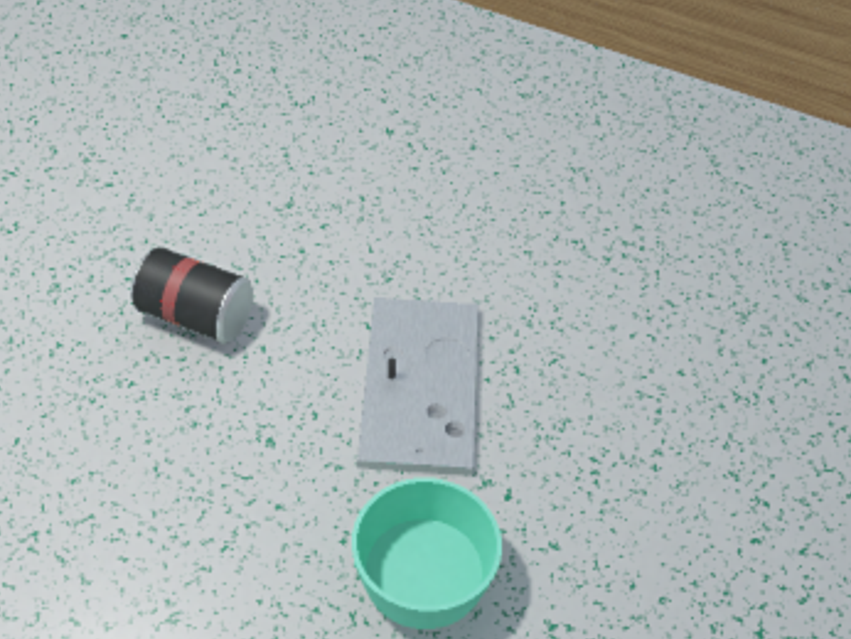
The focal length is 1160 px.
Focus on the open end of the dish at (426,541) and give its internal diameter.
0.12 meters
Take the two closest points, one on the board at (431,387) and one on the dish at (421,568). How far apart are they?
0.05 meters
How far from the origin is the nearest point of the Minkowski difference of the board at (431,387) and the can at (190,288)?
0.13 meters
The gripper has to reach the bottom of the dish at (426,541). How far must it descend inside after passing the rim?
0.05 meters
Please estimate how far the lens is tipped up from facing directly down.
40°
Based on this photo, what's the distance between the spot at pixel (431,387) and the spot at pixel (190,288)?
0.27 meters
